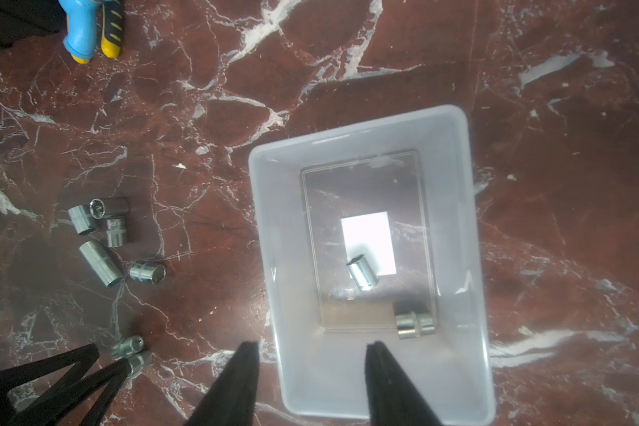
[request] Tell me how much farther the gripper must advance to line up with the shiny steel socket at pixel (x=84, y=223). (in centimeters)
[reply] 15.8
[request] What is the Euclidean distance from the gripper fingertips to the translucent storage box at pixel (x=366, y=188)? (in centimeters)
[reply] 12.9
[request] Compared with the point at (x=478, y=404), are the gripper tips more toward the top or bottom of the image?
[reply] top
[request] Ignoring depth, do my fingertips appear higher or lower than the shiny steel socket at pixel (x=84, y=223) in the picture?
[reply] lower
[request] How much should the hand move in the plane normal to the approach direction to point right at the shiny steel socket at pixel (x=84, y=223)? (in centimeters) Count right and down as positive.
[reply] -22.6, 3.9
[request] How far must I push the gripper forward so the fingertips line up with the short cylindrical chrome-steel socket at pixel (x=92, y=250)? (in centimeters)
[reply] 14.7
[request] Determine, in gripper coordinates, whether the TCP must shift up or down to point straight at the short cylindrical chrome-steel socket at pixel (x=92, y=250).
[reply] down
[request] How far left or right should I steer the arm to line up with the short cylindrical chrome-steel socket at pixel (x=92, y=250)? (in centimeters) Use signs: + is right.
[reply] -21.9
